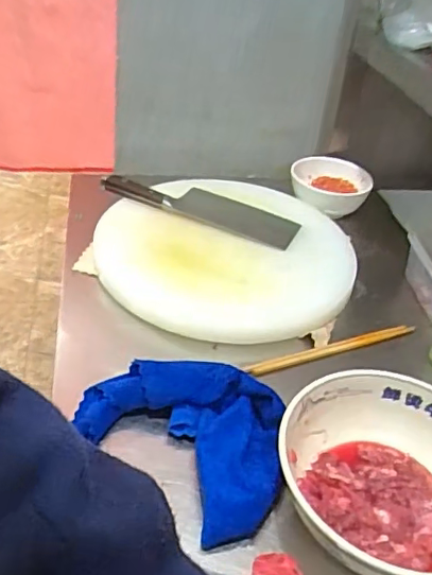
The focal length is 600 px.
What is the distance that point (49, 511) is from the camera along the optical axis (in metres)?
0.307

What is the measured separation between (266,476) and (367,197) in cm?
58.6

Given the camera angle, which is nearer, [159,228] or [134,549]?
[134,549]

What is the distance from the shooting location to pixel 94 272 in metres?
0.836

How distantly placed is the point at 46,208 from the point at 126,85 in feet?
5.546

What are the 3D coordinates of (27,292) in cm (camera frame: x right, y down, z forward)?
(-66.3, 1.5, 212.8)

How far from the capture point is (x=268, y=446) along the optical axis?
1.975 feet

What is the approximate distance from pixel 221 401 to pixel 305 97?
62.5 cm

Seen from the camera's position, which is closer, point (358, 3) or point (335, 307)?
point (335, 307)

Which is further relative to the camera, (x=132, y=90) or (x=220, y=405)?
(x=132, y=90)

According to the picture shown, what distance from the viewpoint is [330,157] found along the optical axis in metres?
1.048

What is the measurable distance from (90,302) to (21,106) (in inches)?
21.05

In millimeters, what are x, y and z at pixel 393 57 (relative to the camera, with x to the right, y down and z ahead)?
(245, -318, 809)

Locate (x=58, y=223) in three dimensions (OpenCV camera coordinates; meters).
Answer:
(-0.637, -0.261, 2.438)

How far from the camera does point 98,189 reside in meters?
0.967

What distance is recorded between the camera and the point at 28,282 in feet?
7.124

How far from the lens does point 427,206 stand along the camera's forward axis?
105.5 cm

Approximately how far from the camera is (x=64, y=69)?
107.7 centimetres

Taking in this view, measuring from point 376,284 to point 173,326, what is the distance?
0.336 meters

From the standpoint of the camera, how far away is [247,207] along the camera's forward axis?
3.123 feet

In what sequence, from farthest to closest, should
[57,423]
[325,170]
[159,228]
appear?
[325,170], [159,228], [57,423]

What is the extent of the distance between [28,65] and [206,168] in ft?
1.246

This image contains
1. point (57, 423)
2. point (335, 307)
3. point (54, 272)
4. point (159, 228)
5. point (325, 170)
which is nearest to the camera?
point (57, 423)
